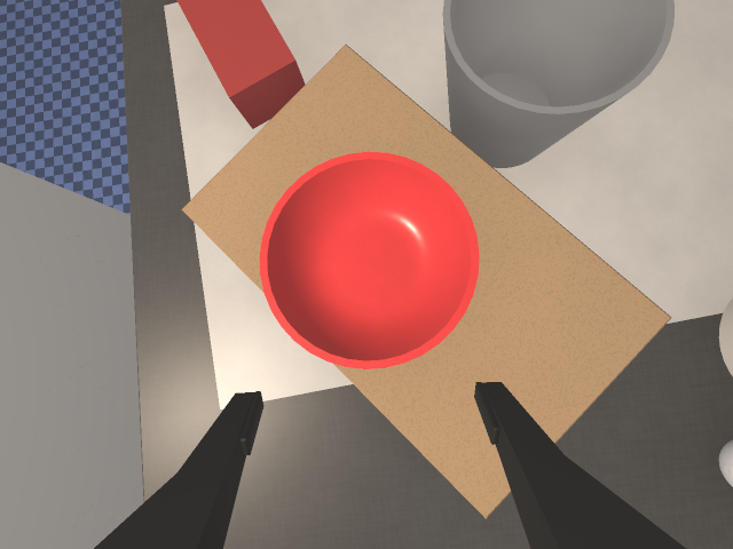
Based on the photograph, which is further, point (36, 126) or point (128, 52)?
point (36, 126)

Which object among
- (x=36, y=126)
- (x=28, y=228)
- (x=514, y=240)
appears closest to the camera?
(x=514, y=240)

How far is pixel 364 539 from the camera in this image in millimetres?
223

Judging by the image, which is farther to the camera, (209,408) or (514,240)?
(209,408)

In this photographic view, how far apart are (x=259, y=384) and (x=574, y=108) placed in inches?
8.42

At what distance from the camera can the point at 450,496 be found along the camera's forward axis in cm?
22.2

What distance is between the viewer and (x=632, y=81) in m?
0.153

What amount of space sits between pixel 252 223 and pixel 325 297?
50mm

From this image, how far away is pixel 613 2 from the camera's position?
179mm

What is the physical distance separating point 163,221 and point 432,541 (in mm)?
255

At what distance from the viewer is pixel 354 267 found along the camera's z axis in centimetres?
16.8

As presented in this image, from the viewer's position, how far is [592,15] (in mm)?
190

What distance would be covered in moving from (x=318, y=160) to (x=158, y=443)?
19.7cm

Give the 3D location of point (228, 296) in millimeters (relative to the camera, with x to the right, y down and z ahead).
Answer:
(-86, 14, 245)

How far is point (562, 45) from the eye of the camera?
0.212 meters

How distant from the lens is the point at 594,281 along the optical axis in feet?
0.534

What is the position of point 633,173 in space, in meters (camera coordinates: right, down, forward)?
(0.160, -0.060, 0.234)

